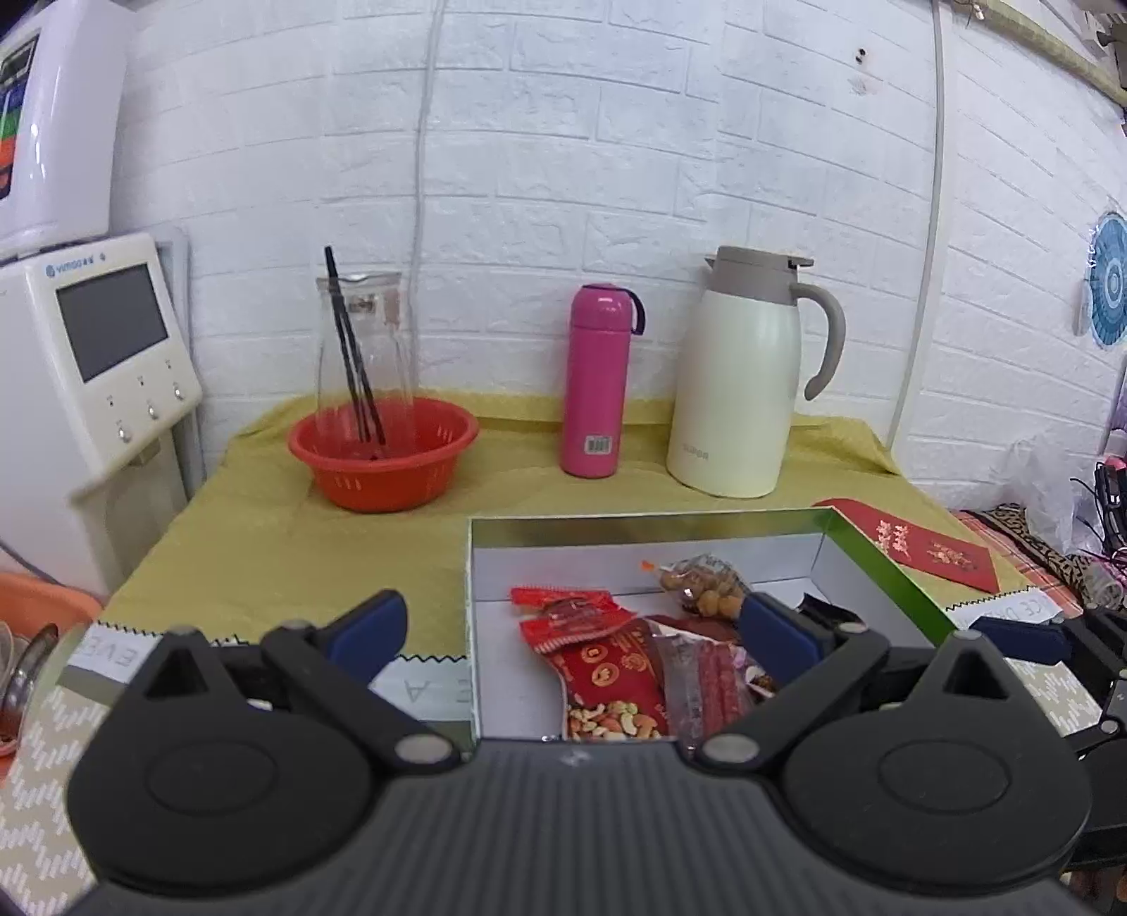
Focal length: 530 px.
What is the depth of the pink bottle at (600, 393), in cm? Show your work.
True span ≈ 20.2 cm
Edge pixels: (594, 477), (610, 285)
Span in the image = √((610 - 594)² + (477 - 285)²) = 193 px
Distance = focal length × true span / span in the image = 530 × 20.2 / 193 = 55.5 cm
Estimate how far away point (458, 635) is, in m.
0.326
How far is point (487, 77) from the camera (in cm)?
44.0
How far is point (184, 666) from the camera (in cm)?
7.1
